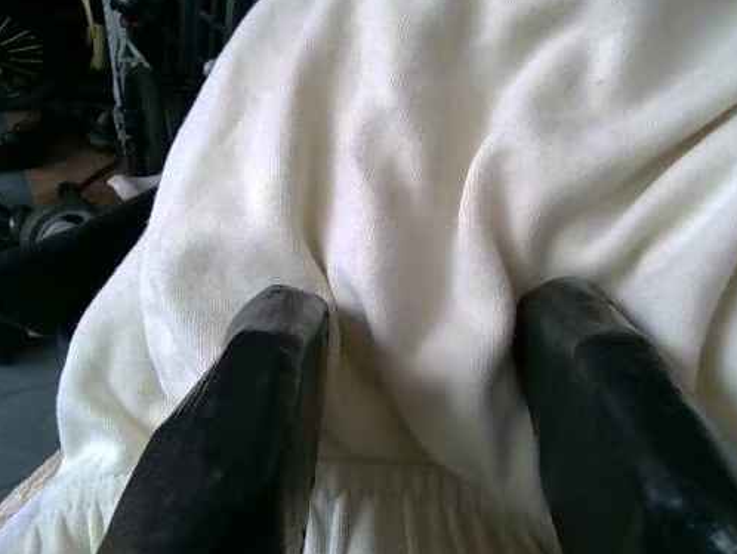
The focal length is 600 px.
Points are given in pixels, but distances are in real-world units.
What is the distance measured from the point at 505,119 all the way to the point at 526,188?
1.3cm

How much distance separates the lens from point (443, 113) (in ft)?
0.35

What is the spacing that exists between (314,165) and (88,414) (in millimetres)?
73

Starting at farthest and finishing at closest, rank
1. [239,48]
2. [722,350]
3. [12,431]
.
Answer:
[12,431]
[239,48]
[722,350]

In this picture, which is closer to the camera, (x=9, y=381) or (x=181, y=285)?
(x=181, y=285)

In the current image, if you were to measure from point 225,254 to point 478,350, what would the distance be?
47mm

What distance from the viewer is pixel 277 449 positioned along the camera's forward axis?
62 millimetres

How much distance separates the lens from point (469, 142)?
0.10 m

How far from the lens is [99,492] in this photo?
13.0 centimetres

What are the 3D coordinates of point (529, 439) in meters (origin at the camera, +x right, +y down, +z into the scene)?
(0.026, 0.026, 0.097)

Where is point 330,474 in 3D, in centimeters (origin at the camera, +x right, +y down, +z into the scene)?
(-0.6, 3.3, 10.1)

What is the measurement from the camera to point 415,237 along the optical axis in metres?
0.10

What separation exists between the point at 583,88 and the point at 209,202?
2.72 inches

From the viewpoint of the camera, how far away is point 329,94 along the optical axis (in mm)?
115

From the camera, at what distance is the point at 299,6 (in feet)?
0.41

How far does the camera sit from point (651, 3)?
0.330ft

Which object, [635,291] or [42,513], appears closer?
[635,291]
